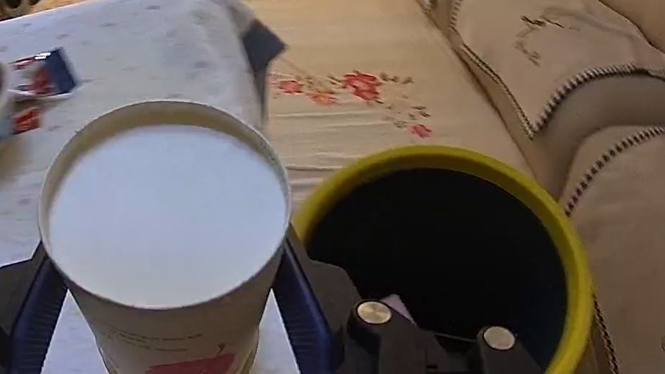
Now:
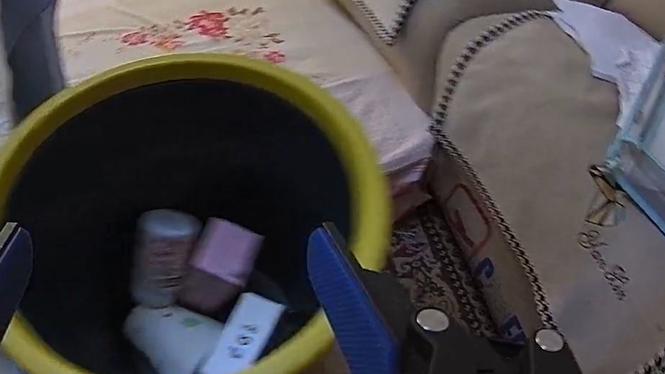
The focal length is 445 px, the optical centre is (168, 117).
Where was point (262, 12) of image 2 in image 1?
[412, 83]
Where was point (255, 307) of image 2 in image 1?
hidden
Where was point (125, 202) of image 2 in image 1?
[361, 265]
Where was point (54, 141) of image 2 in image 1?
[338, 208]
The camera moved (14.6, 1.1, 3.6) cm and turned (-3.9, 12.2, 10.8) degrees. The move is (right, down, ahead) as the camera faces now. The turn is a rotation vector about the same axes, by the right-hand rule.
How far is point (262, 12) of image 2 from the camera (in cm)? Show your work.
In image 1: (412, 83)
Lens distortion: too large to triangulate
Depth by eye ~ 122.9 cm
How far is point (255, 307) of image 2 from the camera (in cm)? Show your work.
In image 1: hidden, so can't triangulate
Depth by eye ~ 30.5 cm
